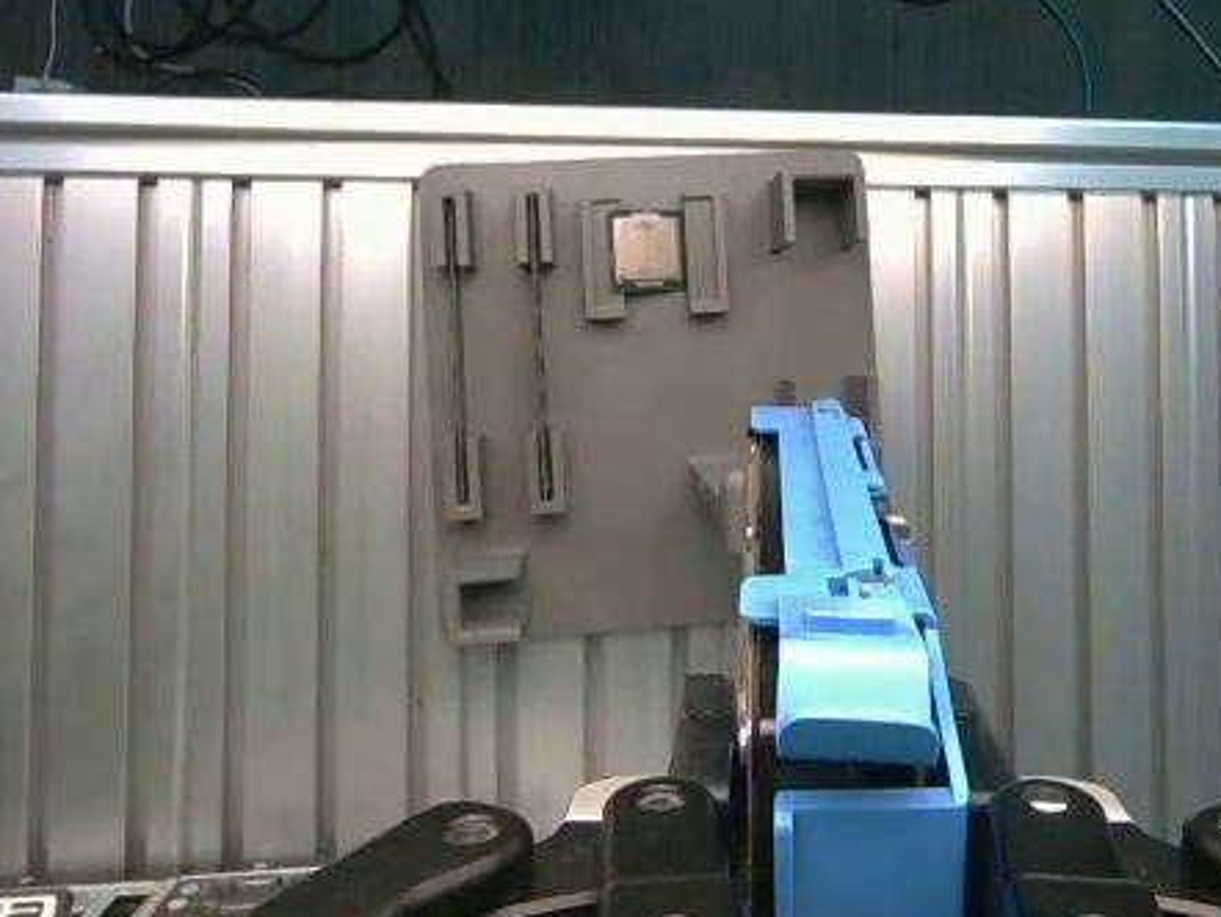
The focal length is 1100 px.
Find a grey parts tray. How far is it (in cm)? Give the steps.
Location: (617, 302)
Edges: (640, 158), (661, 624)
Size in pixels = √((661 − 640)² + (624 − 158)²) = 466 px
True size ≈ 21.6 cm
Distance from the camera = focal length × true size / size in pixels = 1100 × 21.6 / 466 = 51.0 cm
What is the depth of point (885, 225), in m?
0.540
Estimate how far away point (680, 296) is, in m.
0.509
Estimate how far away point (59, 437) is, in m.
0.479
